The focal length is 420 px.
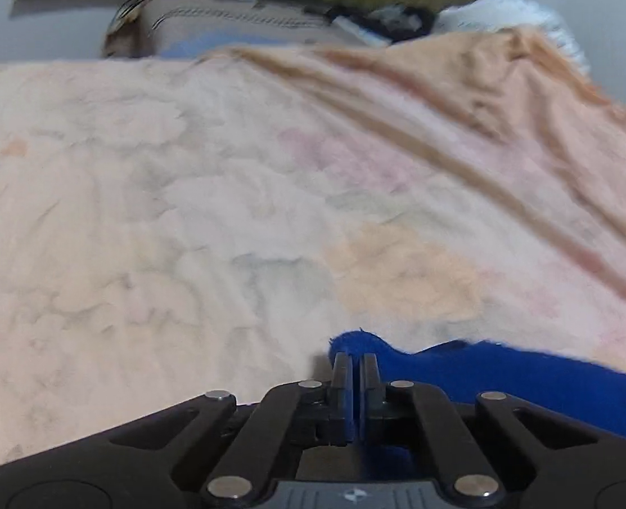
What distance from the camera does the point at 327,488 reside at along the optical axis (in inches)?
2.40

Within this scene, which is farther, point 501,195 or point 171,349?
point 501,195

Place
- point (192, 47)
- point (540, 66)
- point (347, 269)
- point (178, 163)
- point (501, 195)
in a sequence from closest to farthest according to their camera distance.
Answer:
point (347, 269) < point (178, 163) < point (501, 195) < point (540, 66) < point (192, 47)

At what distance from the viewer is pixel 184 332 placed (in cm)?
18.8

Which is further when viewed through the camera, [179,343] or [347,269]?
[347,269]

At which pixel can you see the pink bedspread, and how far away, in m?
(190, 203), 0.257 m

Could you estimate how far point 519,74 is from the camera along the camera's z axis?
49.4 cm

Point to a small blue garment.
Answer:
(539,383)

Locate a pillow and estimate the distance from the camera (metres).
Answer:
(224, 23), 0.754 metres

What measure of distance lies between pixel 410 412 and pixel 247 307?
0.130m

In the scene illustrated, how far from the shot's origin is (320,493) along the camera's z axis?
0.060 m

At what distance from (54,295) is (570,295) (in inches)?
12.99

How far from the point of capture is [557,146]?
1.433 feet

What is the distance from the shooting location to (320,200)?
28.9 centimetres

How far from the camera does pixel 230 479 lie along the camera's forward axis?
0.063 meters

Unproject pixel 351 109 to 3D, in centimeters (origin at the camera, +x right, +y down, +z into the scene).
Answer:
(3.5, -14.1, 39.5)

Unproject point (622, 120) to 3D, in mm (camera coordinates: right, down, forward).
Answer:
(447, -202, 474)

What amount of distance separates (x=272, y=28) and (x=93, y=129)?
652mm

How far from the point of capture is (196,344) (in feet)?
0.606

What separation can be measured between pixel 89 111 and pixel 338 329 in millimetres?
286
